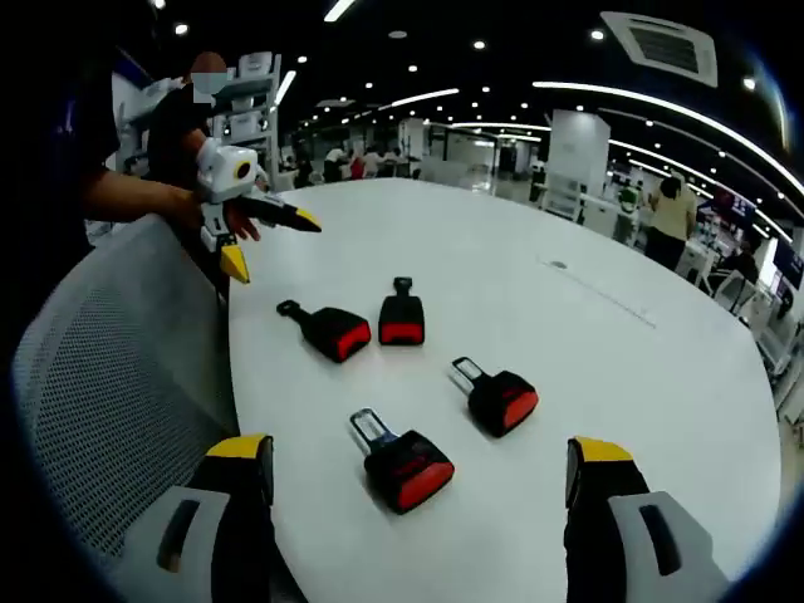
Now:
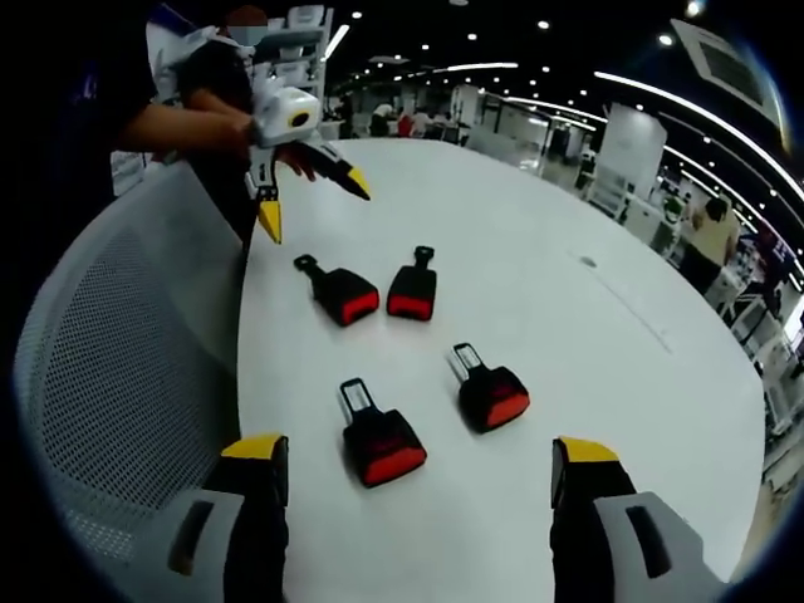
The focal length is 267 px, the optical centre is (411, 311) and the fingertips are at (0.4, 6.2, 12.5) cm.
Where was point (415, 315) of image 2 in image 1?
[408, 341]
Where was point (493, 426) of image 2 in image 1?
[509, 427]
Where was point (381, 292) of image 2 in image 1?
[370, 323]
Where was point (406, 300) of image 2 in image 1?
[397, 327]
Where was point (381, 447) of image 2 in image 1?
[405, 470]
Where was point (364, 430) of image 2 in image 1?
[384, 457]
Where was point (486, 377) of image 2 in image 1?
[491, 384]
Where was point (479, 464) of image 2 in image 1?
[503, 466]
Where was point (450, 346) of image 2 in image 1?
[448, 362]
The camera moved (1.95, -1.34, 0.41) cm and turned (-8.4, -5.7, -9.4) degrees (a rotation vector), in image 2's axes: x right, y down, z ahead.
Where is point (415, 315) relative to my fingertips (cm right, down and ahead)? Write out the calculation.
In image 1: (408, 341)
Lens distortion: small
Corrected for the turn = (408, 341) rotated by (8.4, 5.7, 9.4) degrees = (433, 303)
Disparity in x = 433 - 415 = 18 px
Pixels from centre = 433 - 411 = 22 px
Depth = (focal length * move right - pixels from centre * move ahead) / disparity = (267 * 1.95 - 22 * 0.41) / 18 = (520.65 - 9.02) / 18 = 511.63 / 18 = 28.4 cm
Right of the camera = (x - centre x) * depth / focal length = (415 - 411) * 28.4 / 267 = 0.4 cm
Down from the camera = (y - centre y) * depth / focal length = (315 - 311) * 28.4 / 267 = 0.4 cm
From the fingertips = (right, down, depth) - fingertips = (0.4, 0.4, 28.4) - (0.4, 6.2, 12.5) = (0.0, -5.8, 15.9) cm
Would the fingertips close on that exact spot? no
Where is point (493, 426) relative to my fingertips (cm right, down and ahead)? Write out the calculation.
In image 1: (509, 427)
Lens distortion: too large to triangulate
Depth by eye ~ 19.9 cm
Right of the camera ~ 6.7 cm
Down from the camera ~ 9.5 cm
From the fingertips = (right, down, depth) - fingertips = (6.7, 9.5, 19.9) - (0.4, 6.2, 12.5) = (6.3, 3.3, 7.4) cm
Would the fingertips close on that exact spot? no
